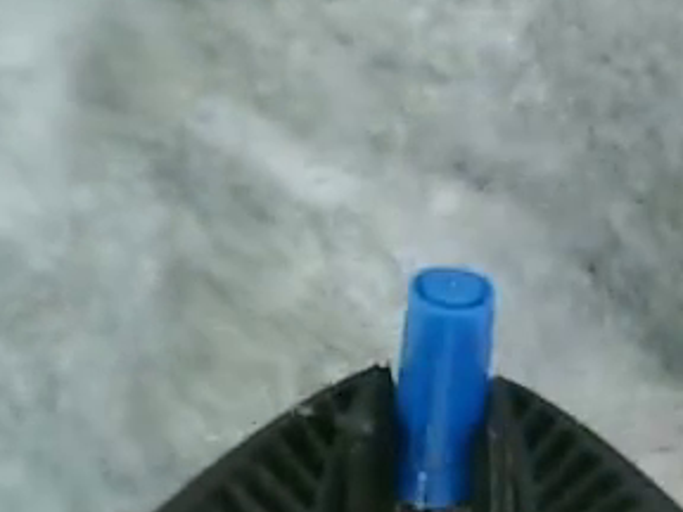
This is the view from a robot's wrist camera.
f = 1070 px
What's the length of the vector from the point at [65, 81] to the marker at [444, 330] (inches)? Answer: 3.0 inches
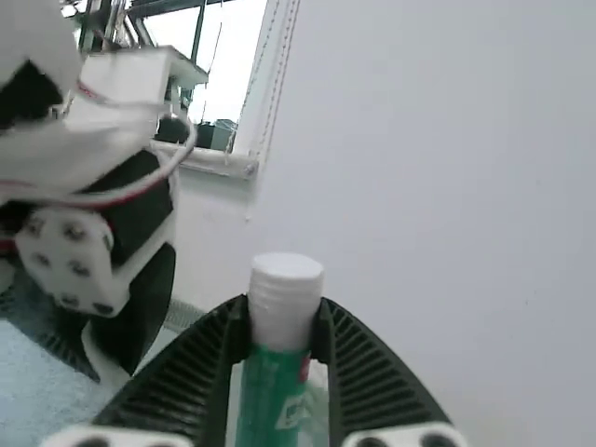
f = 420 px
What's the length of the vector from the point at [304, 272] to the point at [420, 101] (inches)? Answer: 15.4 inches
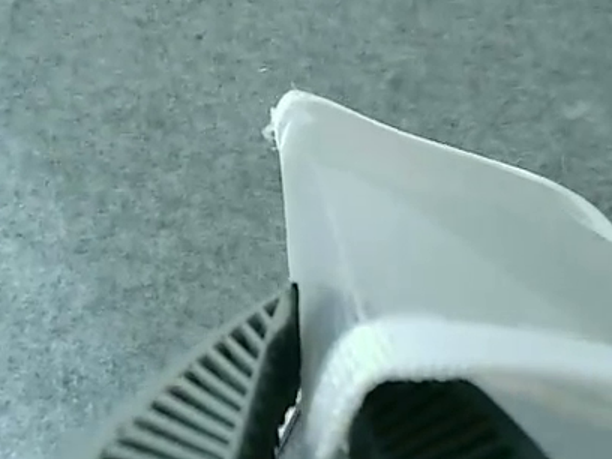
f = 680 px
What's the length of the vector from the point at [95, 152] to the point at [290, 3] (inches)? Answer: 5.4 inches
